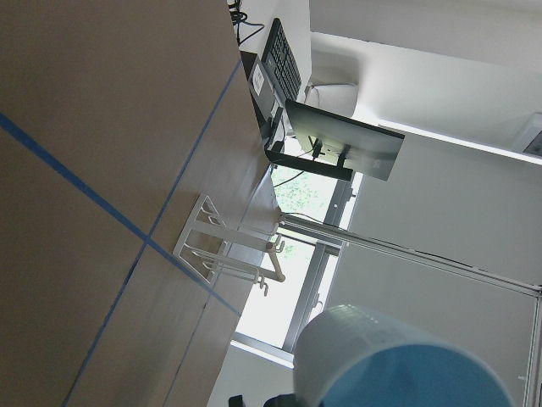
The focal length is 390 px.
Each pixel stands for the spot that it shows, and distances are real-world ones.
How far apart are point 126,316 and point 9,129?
376 mm

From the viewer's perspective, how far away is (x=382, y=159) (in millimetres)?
1170

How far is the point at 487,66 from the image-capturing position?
2.076 m

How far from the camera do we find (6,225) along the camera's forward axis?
0.378m

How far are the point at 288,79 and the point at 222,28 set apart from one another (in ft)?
2.453

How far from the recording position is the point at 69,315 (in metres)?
0.501

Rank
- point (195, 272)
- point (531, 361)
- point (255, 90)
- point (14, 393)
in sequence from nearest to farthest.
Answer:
point (14, 393), point (195, 272), point (255, 90), point (531, 361)

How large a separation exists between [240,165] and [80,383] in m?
0.546

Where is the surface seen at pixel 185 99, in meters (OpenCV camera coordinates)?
(-0.136, -0.167, 0.621)

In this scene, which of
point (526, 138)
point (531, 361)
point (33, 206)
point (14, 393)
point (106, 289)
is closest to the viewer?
point (33, 206)

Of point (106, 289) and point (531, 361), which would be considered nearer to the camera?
point (106, 289)

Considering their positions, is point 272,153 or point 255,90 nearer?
point 255,90

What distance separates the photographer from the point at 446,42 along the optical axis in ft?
6.983

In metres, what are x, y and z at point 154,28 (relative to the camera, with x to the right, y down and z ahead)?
(-0.149, -0.226, 0.503)

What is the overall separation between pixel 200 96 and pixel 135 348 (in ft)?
1.489

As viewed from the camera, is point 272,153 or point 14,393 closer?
point 14,393

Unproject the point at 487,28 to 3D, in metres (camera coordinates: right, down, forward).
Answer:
(1.164, -0.956, 2.113)

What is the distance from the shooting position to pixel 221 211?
2.965ft

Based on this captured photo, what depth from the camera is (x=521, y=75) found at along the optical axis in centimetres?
205.3

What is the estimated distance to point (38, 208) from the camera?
1.338 ft

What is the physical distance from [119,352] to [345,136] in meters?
0.761

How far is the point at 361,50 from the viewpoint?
2287 mm

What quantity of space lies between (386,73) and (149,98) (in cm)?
213.6
